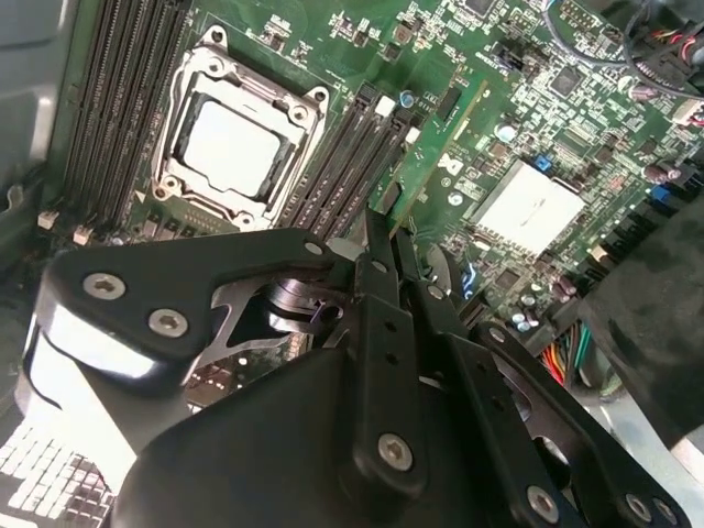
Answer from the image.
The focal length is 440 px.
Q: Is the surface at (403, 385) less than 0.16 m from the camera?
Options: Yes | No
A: Yes
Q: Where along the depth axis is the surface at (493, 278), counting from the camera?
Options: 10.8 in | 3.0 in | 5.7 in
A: 10.8 in
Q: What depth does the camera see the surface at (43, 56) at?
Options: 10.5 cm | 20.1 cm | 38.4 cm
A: 20.1 cm
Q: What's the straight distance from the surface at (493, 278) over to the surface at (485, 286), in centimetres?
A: 0.7 cm
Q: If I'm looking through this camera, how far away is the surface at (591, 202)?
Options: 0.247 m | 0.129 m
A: 0.247 m
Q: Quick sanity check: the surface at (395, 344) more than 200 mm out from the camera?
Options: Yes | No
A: No
